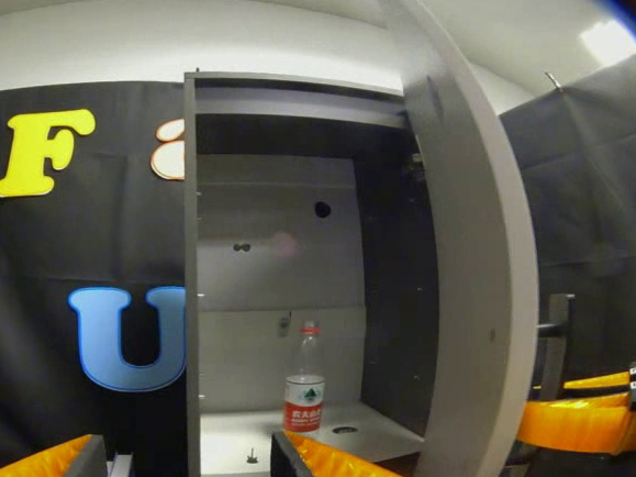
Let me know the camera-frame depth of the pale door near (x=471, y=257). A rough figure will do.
44 centimeters
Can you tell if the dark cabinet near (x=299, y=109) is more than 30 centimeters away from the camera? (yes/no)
Yes
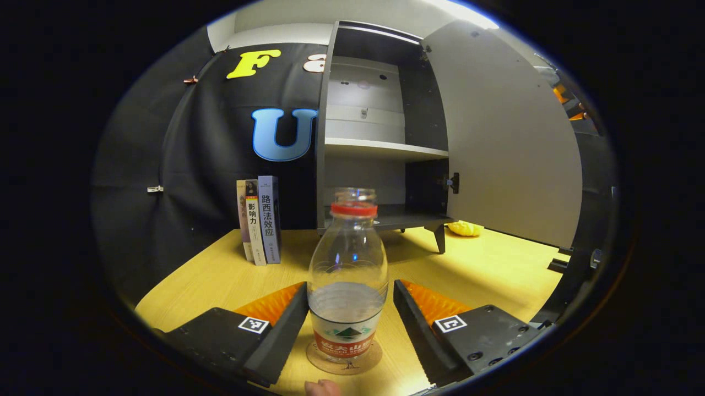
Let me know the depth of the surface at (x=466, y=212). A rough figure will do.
38 centimeters
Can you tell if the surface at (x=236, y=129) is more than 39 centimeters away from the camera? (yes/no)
Yes
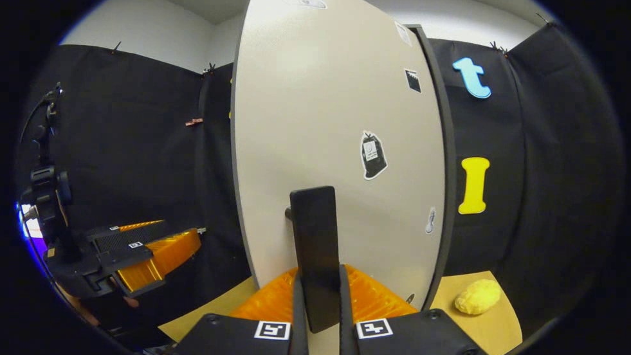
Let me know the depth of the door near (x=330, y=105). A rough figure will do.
15 centimeters
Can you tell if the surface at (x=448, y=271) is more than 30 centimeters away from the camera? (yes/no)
Yes
